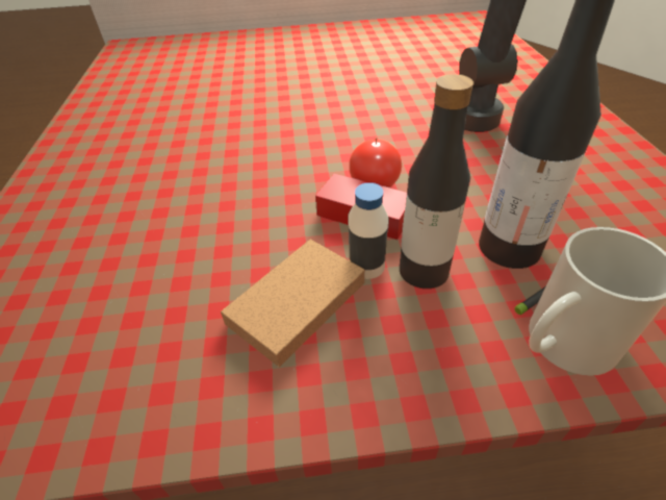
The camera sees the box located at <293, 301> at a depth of 0.467 m.
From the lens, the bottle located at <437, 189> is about 0.406 m away.
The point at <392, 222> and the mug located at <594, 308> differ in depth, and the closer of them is the mug located at <594, 308>.
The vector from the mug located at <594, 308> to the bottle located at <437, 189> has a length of 0.166 m.
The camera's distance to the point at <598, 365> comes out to 0.406 m.
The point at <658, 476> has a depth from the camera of 1.048 m.
